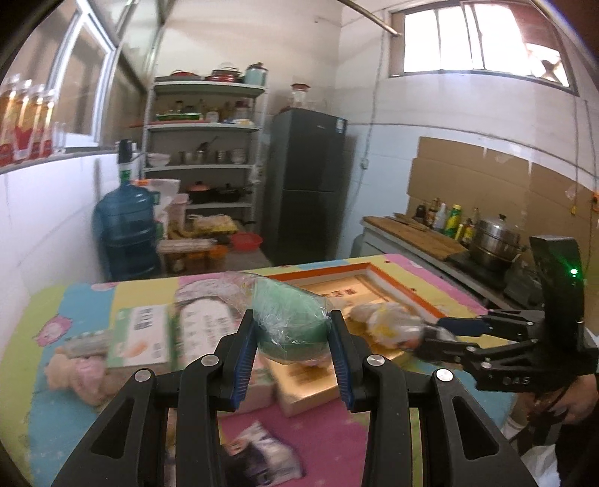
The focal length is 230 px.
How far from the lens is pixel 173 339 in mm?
199

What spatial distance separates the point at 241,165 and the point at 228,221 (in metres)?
0.651

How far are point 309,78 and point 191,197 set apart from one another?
5.853 ft

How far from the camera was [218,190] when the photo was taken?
6.241ft

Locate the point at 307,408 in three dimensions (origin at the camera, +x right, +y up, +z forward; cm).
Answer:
(1.1, -15.0, 19.3)

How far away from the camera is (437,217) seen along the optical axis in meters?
1.304

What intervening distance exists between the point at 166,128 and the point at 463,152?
219.6cm

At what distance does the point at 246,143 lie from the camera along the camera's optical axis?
2.025 metres

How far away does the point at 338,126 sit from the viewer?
5.783ft

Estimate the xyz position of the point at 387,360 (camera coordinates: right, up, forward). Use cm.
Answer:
(3.5, -3.9, 7.6)

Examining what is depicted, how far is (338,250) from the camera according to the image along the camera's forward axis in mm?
2445

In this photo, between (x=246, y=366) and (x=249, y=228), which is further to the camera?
(x=249, y=228)

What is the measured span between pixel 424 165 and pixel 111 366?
1.824 meters

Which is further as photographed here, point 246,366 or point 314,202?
point 314,202

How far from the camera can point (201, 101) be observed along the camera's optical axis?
164.2 cm

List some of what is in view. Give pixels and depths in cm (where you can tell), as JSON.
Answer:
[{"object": "green-and-white pack", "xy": [142, 337], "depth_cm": 17.4}, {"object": "pink plush", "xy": [79, 374]}, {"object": "fridge", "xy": [307, 183], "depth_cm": 194.0}]

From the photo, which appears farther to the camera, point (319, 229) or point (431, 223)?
point (319, 229)

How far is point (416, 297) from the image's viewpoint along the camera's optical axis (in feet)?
1.228
